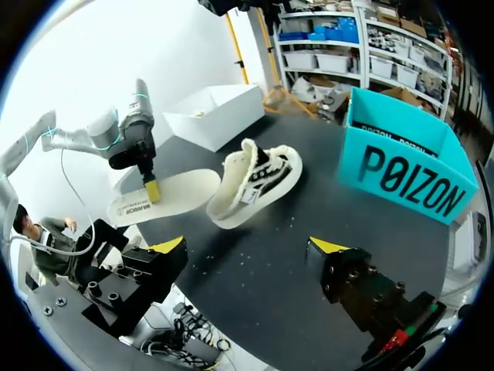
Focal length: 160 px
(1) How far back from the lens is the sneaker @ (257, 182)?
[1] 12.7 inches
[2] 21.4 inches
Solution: [1]
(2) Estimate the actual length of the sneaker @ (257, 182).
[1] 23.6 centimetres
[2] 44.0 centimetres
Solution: [1]
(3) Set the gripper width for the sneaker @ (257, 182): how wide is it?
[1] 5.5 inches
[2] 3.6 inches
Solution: [1]
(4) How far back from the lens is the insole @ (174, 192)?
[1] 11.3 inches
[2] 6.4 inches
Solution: [1]
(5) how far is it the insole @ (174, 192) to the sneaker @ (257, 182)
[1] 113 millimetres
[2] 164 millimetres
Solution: [2]
